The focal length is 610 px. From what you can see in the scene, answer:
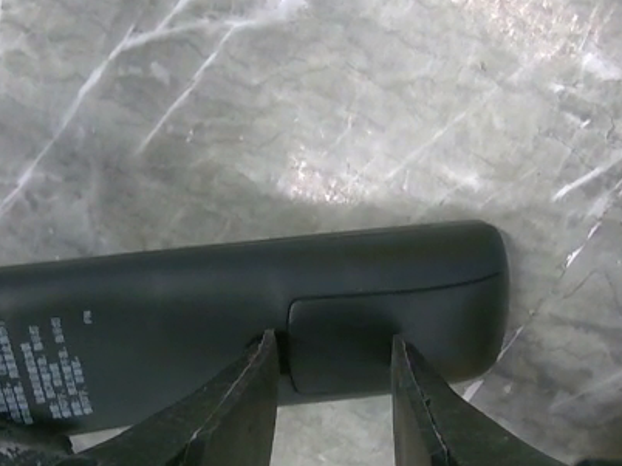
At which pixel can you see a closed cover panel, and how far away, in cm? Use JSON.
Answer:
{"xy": [359, 352], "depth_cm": 15.0}

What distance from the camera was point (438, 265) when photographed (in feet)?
0.501

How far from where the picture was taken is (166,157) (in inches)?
8.62

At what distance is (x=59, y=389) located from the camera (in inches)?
5.84

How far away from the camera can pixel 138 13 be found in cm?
21.4

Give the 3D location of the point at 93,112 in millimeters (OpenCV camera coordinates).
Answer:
(-78, -43, 229)

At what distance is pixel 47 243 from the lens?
0.817 feet

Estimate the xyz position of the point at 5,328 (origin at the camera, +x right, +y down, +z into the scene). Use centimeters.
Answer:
(-7.0, 2.2, 14.2)

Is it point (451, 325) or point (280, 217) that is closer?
point (451, 325)

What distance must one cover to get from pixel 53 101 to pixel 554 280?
0.617ft

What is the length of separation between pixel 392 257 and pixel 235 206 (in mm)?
75

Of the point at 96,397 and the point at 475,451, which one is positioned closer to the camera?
the point at 475,451

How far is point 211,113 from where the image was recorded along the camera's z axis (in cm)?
20.9

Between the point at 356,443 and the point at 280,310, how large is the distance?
0.082m

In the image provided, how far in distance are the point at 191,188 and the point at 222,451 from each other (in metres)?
0.137

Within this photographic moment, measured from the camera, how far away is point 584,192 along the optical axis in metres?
0.164

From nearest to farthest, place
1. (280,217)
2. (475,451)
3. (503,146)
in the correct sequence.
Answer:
(475,451) → (503,146) → (280,217)

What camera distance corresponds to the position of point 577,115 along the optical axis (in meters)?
0.162
